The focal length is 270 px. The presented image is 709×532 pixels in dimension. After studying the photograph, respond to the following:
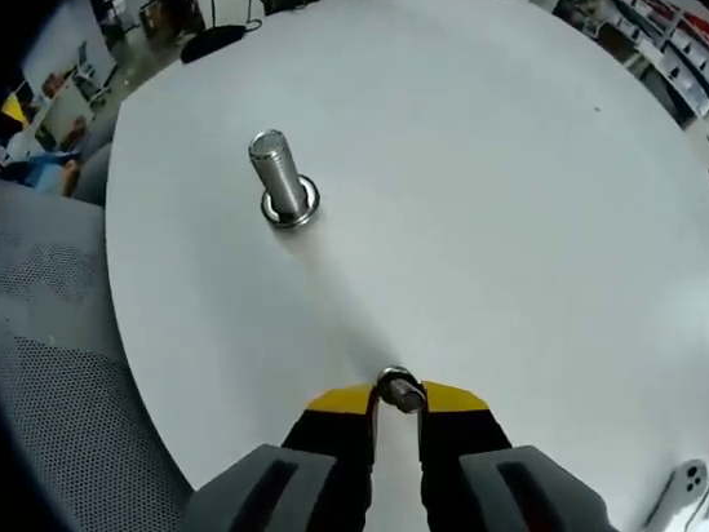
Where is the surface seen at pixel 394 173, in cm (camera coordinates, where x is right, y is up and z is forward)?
(2.7, 6.5, 18.4)

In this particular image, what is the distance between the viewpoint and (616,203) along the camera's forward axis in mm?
175

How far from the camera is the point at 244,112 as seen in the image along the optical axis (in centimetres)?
21.7

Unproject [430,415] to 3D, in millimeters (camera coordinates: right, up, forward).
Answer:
(23, -49, 77)

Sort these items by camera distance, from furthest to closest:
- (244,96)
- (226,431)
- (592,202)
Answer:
1. (244,96)
2. (592,202)
3. (226,431)

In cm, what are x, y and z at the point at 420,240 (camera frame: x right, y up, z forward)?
(4.1, 1.6, 16.7)

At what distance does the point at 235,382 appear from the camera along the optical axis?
142 mm

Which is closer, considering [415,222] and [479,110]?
[415,222]

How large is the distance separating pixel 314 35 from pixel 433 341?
0.396 m

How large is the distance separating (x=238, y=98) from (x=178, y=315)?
21.7cm

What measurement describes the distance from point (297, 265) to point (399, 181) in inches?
3.52

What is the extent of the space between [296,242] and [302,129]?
10.3cm

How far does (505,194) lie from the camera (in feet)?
0.581

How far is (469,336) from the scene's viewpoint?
0.146 meters

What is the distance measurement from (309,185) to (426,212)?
79 millimetres

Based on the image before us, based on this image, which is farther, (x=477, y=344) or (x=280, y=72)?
(x=280, y=72)

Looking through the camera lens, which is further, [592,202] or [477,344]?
[592,202]

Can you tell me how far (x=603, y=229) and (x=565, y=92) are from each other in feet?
0.764

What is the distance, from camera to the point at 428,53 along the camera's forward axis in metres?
0.248

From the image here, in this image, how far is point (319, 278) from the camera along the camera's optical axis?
0.530 ft

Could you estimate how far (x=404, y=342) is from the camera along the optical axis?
0.147m

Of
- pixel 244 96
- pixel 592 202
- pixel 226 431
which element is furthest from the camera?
pixel 244 96

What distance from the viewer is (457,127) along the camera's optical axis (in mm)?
201
